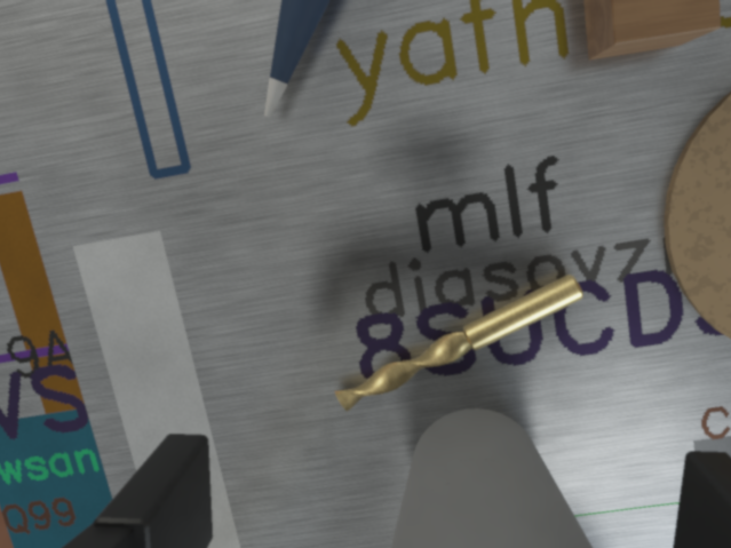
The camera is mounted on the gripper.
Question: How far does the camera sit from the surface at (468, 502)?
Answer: About 145 mm.

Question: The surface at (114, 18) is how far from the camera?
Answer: About 197 mm.

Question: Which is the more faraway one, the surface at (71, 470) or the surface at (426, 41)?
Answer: The surface at (71, 470).

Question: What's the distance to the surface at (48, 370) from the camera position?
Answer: About 225 mm.

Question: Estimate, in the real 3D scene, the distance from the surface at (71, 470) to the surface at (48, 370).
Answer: About 40 mm.

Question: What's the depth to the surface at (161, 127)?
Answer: About 202 mm.

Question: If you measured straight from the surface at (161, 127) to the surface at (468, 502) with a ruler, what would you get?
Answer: About 151 mm.

